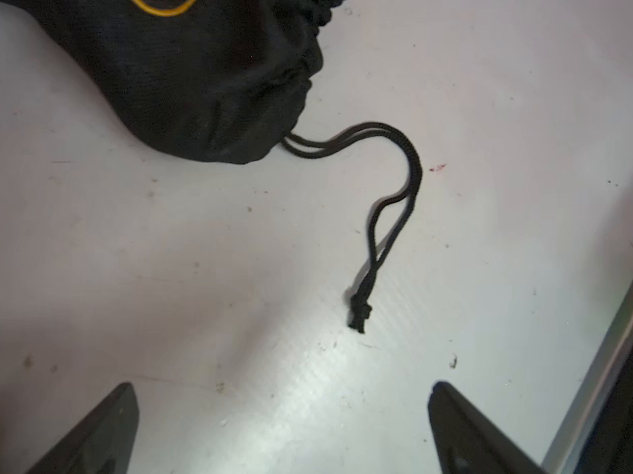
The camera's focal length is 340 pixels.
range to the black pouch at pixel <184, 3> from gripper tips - 12.4 cm
